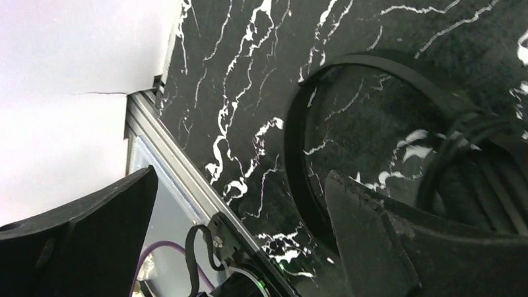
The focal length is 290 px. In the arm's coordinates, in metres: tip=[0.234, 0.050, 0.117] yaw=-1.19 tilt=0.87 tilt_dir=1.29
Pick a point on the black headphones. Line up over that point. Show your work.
Black headphones: at (476, 173)
Where the gripper would land: (329, 128)
Error right in the image ≈ 0.092 m
Error up in the image ≈ 0.000 m
Image right, in the arm's axes = (cos(yaw), sin(yaw)) = (cos(-1.19), sin(-1.19)) = (0.372, -0.928)
Image up, in the arm's axes = (-sin(yaw), cos(yaw)) = (0.928, 0.372)
Move = error right × image right + error up × image up = 0.092 × (0.372, -0.928) + 0.000 × (0.928, 0.372) = (0.034, -0.085) m
Target = tip + move = (0.234, 0.050) + (0.034, -0.085) = (0.268, -0.035) m
Length of the move = √(0.034² + (-0.085)²) = 0.092 m
Lined up before the move (within 0.02 m)? 0.092 ≥ 0.02, so no
